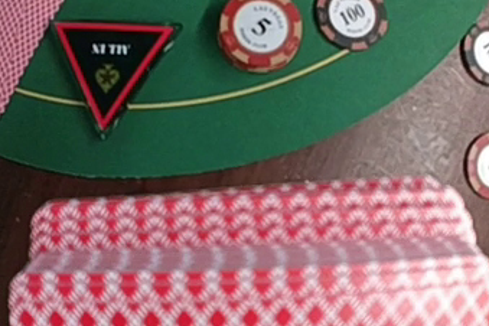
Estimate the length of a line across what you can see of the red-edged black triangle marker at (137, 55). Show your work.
Physical span ≈ 5.0 cm
Edge pixels: (78, 80), (172, 42)
Span in pixels = √((172 − 78)² + (80 − 42)²) = 101 px
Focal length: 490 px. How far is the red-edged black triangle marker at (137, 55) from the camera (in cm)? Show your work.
Depth = focal length × physical span ÷ span in pixels = 490 × 5.0 ÷ 101 = 24.3 cm
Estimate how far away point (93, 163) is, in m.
0.24
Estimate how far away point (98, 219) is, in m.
0.06
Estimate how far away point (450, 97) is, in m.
0.26
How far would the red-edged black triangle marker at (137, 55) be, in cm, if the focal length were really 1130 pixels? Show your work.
Depth = focal length × physical span ÷ span in pixels = 1130 × 5.0 ÷ 101 = 55.9 cm
